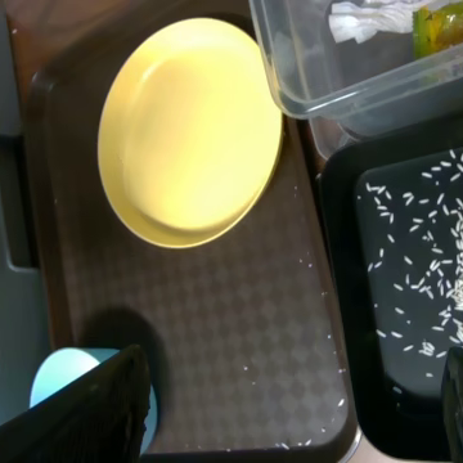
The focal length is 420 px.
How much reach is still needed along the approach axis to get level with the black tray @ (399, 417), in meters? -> 0.126
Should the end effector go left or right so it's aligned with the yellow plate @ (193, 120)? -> left
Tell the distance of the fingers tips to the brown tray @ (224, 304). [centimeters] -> 24.8
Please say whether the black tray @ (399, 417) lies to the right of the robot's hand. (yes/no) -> Yes.
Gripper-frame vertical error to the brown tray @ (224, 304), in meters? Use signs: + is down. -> 0.123
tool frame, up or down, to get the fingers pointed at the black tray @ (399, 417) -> down
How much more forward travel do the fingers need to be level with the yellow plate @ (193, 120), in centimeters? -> 28.7
